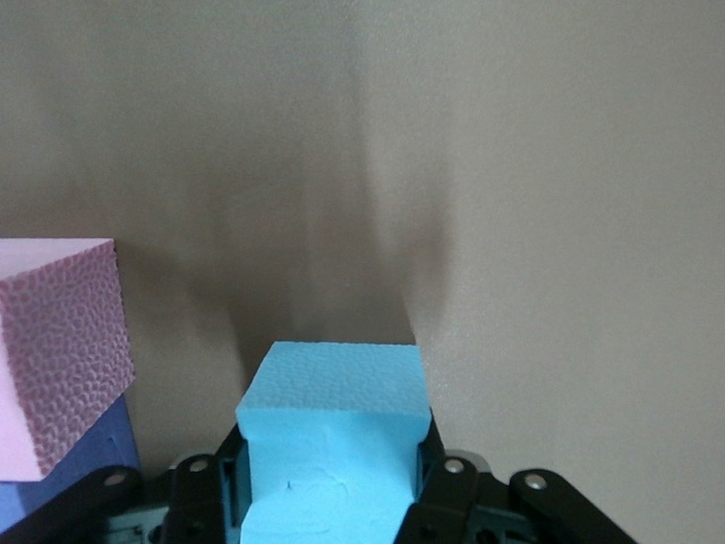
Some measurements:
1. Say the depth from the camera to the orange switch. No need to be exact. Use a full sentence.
I'd need a view that shows the orange switch, and this one doesn't.
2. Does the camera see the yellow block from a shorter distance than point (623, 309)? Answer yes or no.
No yellow block in view, so I can't say.
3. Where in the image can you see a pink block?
(51, 353)
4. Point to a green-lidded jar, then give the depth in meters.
I don't see the green-lidded jar anywhere in the frame.
